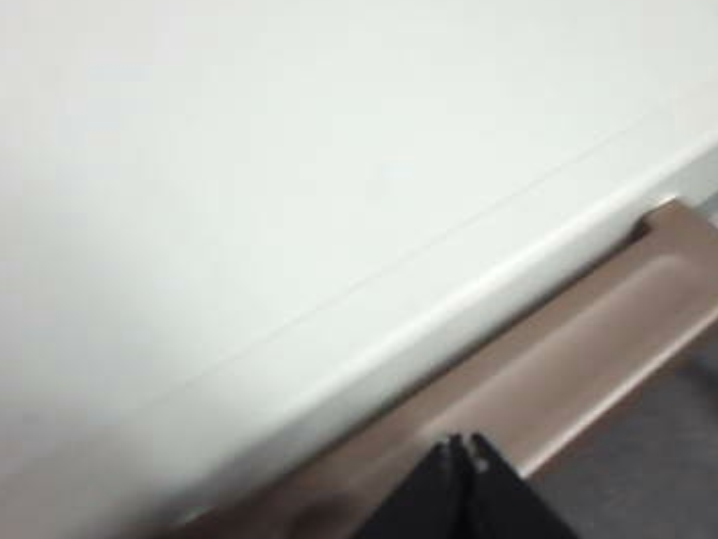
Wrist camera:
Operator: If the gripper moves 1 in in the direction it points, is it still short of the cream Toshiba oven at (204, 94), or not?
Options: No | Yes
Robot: Yes
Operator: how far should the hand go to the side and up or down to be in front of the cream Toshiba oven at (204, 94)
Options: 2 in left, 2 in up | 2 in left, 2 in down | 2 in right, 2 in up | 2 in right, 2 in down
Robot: 2 in left, 2 in up
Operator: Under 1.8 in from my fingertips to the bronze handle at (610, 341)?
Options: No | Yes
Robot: No
